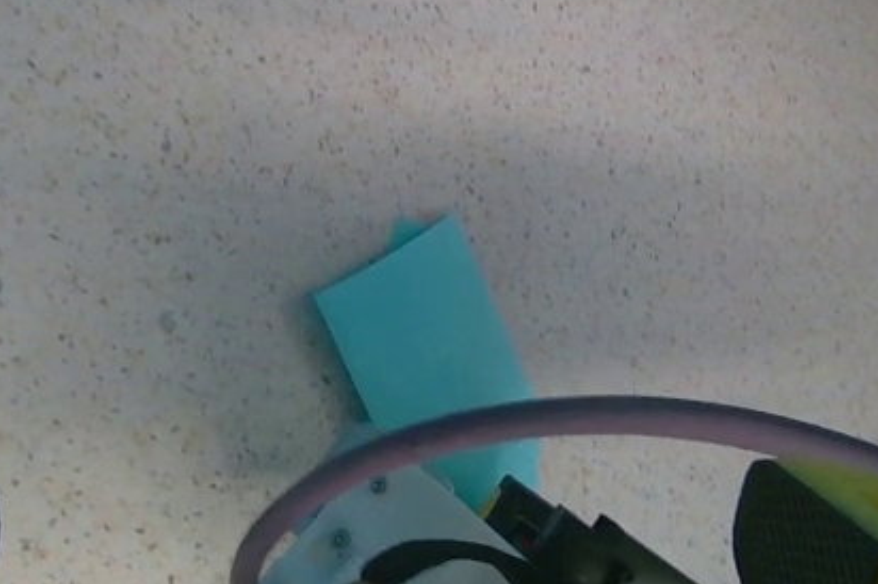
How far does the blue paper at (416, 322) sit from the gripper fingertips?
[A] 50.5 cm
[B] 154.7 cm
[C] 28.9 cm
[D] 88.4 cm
[C] 28.9 cm
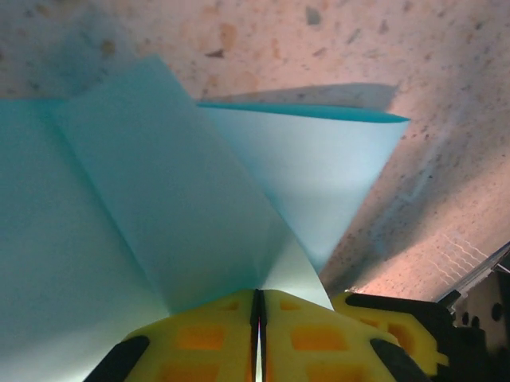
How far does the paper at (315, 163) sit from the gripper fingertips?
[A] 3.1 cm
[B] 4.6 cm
[B] 4.6 cm
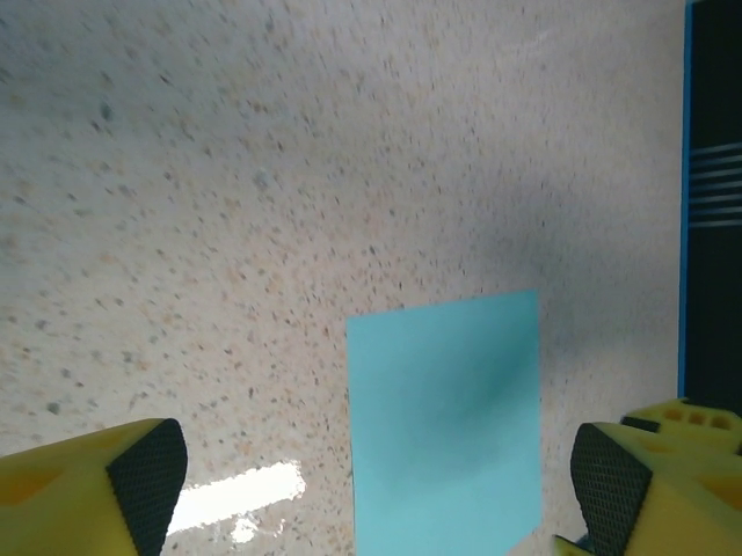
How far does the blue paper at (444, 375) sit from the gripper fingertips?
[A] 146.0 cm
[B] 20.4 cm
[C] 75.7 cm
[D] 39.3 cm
[B] 20.4 cm
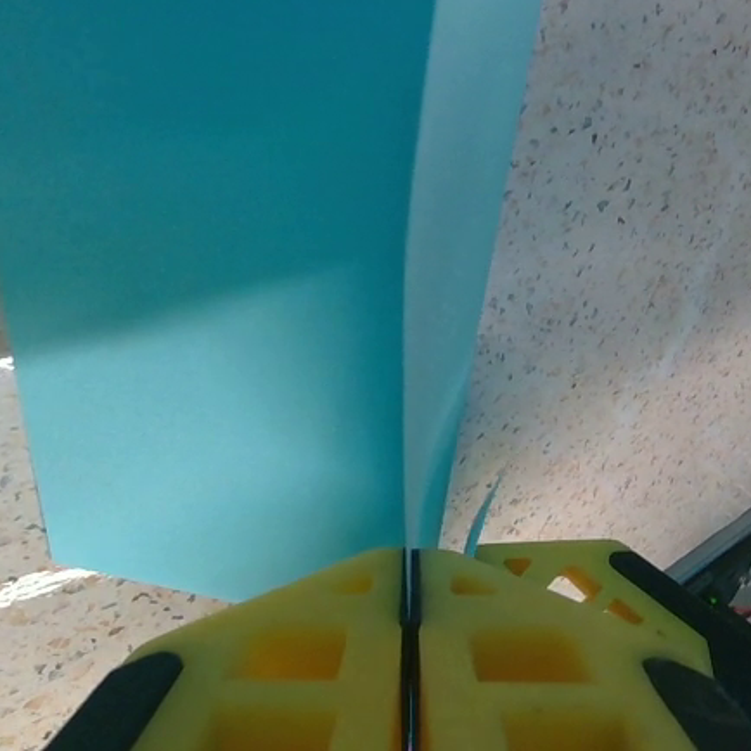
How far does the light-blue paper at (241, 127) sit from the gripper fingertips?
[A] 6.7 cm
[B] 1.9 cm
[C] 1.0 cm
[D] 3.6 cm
[A] 6.7 cm
